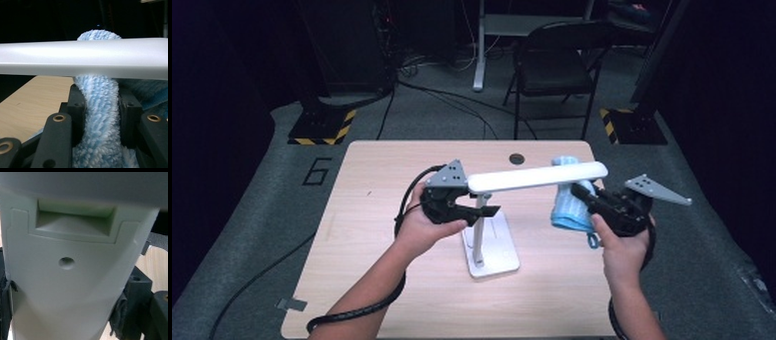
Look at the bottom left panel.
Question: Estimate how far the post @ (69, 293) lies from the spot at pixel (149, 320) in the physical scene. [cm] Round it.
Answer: About 3 centimetres.

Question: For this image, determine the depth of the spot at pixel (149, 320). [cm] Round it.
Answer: About 8 centimetres.

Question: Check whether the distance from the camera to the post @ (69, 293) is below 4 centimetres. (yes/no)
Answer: No.

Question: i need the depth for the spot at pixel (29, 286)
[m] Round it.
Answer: About 0.08 metres.

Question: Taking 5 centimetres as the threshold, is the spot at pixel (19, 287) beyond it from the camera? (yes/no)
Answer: Yes.

